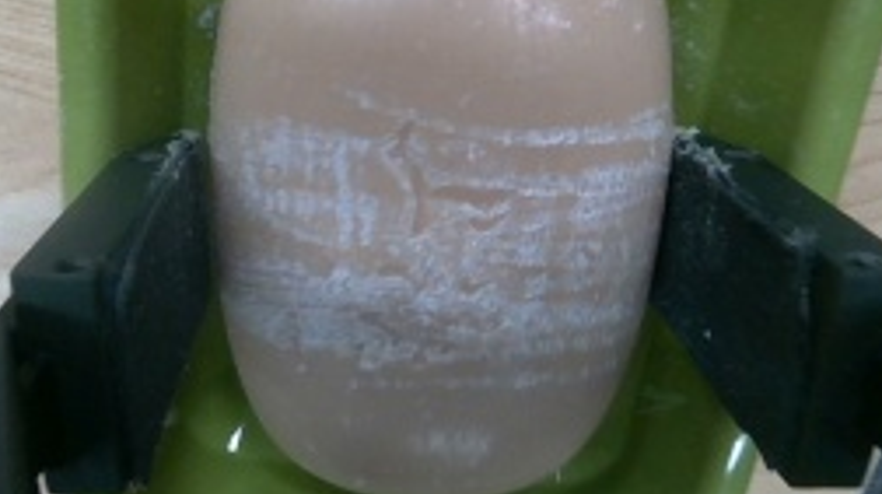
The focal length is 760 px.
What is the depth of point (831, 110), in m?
0.086
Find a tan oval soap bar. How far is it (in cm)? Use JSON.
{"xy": [442, 120], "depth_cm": 7.3}
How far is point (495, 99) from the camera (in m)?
0.072
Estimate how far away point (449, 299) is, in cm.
7.8
